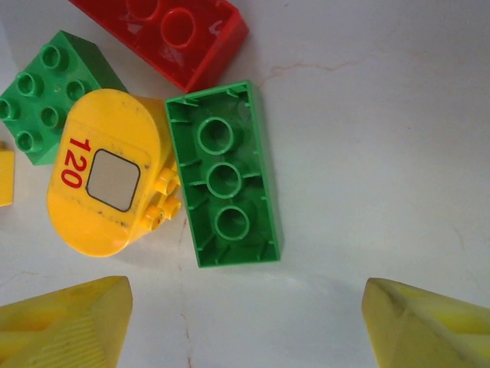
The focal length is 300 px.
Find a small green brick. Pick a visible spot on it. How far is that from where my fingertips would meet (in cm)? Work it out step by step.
Where the fingertips would meet: pixel (247, 291), depth ≈ 9.4 cm
Small green brick: pixel (70, 68), depth ≈ 11.4 cm
Forward = object depth - fingertip depth = 11.4 - 9.4 = 2.0 cm
Right of the fingertips ≈ -6.7 cm
Down from the fingertips ≈ -7.8 cm
Distance = sqrt(forward^2 + right^2 + down^2) = sqrt(2.0^2 + (-6.7)^2 + (-7.8)^2) = 10.5 cm
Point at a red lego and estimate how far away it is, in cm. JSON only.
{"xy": [189, 40], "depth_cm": 9.6}
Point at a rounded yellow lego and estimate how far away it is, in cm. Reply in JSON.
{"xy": [115, 184], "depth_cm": 10.4}
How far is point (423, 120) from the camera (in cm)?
10.9
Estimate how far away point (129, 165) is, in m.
0.10
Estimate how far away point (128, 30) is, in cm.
10.3
